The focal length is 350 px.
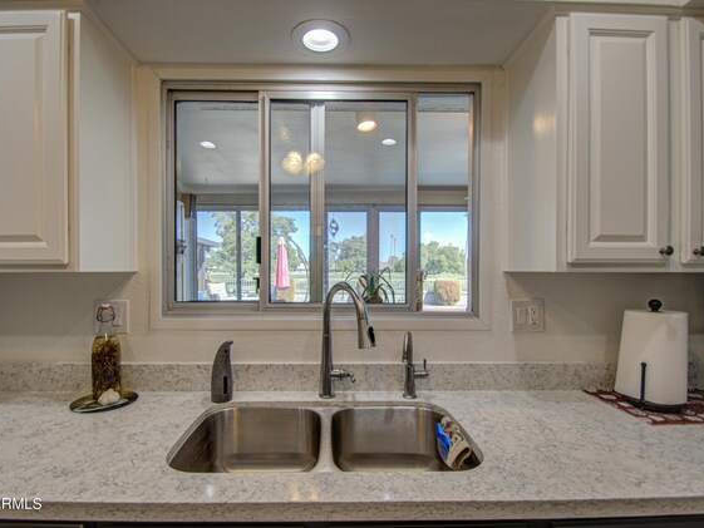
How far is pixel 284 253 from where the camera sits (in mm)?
1585

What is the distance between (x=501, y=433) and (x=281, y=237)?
113 centimetres

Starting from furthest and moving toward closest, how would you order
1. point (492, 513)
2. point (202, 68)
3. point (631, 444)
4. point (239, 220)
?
point (239, 220)
point (202, 68)
point (631, 444)
point (492, 513)

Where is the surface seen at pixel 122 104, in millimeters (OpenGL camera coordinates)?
(-852, 592, -1304)

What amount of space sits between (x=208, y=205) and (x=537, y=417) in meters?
1.80

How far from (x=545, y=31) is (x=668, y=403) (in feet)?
4.19

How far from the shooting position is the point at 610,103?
107cm

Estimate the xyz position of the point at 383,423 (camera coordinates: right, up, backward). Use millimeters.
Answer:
(113, -568, -1246)

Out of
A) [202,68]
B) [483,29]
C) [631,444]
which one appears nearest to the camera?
[631,444]

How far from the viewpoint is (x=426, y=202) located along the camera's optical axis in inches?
133

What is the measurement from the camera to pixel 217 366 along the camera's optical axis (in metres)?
1.24

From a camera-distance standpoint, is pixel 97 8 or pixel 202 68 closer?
pixel 97 8

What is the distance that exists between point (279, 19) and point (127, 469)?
1.35m

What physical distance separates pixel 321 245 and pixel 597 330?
1.16 m

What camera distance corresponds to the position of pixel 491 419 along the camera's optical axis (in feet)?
3.66

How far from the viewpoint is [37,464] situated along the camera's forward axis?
0.85 meters

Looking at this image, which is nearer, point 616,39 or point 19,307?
point 616,39

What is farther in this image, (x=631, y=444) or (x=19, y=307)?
(x=19, y=307)

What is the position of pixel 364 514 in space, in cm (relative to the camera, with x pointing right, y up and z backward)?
(3, -53, -74)

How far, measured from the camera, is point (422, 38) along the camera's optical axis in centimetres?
121

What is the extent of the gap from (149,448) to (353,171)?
190cm

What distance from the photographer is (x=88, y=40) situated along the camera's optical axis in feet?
3.64

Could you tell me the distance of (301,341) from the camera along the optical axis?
138 centimetres
